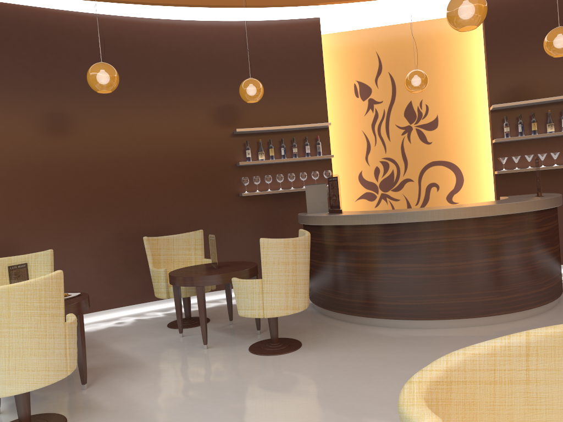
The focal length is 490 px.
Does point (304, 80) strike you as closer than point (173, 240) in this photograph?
No

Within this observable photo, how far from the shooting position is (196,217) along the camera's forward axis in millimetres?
6614

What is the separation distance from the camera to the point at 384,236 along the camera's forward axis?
4570 millimetres

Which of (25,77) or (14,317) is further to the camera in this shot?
(25,77)

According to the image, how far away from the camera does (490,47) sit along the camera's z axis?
259 inches

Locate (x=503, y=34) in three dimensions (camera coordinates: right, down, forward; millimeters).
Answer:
(2967, -2357, 6522)

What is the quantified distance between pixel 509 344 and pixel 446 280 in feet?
11.4

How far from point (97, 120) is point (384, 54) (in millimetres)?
4336

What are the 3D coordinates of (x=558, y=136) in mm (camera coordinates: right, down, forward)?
(3625, -974, 6372)

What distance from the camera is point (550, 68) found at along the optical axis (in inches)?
250

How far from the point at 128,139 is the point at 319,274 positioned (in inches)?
119

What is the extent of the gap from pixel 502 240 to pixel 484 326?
792 mm

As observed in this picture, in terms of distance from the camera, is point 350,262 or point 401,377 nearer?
point 401,377

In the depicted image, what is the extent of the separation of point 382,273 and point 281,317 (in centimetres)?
136

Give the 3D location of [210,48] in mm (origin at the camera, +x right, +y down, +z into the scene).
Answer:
(-967, -2223, 6671)

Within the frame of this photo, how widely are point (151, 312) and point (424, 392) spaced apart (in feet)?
18.9

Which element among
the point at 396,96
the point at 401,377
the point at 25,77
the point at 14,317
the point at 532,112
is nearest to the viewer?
the point at 14,317

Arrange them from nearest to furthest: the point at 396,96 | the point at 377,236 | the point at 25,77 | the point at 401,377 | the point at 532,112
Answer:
1. the point at 401,377
2. the point at 377,236
3. the point at 25,77
4. the point at 532,112
5. the point at 396,96

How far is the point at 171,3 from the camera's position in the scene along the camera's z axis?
20.1ft

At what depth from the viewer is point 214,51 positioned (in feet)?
21.9

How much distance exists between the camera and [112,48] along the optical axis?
618 cm

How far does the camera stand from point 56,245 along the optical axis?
5.80m

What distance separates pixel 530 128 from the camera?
6483 mm
